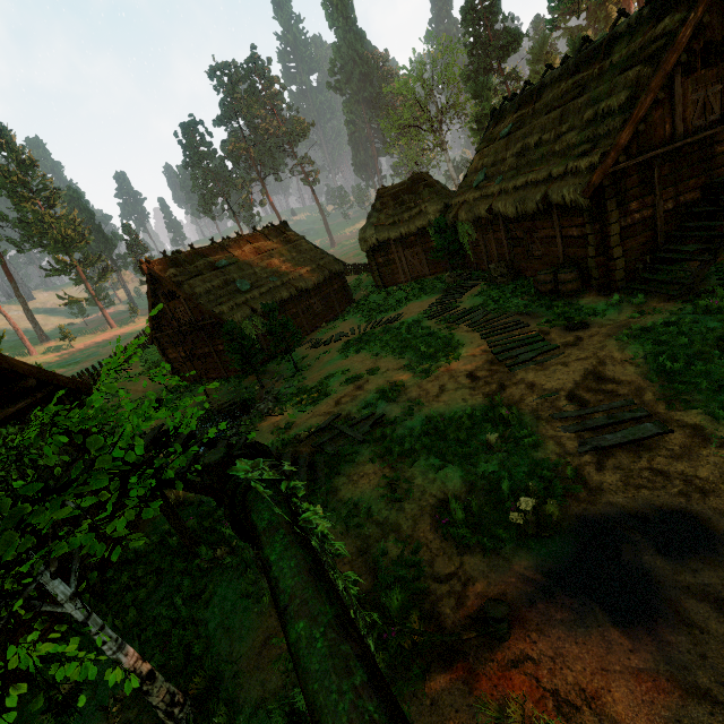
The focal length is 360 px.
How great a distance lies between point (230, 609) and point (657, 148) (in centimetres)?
1619

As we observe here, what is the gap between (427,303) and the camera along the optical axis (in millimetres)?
18672

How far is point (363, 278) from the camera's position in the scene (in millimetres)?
32719

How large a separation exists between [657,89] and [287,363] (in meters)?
18.1

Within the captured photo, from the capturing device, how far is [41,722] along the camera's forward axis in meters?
5.01

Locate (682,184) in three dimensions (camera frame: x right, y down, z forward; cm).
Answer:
(1007, -556, 1137)

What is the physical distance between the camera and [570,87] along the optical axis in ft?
45.4

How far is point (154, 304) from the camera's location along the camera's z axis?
75.7 ft

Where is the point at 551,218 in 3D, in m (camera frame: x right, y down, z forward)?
(7.14, -5.40, 13.65)

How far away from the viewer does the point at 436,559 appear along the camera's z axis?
5324 millimetres

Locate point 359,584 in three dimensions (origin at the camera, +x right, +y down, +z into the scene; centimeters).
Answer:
(-4, 329, 535)

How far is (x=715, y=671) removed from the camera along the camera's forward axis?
10.9ft

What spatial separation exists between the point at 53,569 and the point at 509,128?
72.0 feet

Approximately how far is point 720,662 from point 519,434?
356 centimetres

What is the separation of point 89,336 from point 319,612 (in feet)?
256

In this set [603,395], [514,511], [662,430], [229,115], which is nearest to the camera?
[514,511]

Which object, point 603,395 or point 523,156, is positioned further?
point 523,156

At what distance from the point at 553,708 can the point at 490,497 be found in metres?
2.53

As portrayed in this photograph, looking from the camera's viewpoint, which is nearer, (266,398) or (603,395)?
(603,395)

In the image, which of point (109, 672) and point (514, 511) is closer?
point (109, 672)

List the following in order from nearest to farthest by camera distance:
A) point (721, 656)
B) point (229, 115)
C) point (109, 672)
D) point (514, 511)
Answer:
point (109, 672), point (721, 656), point (514, 511), point (229, 115)

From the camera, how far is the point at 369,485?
708 centimetres

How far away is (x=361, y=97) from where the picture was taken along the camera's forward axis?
74.3 meters
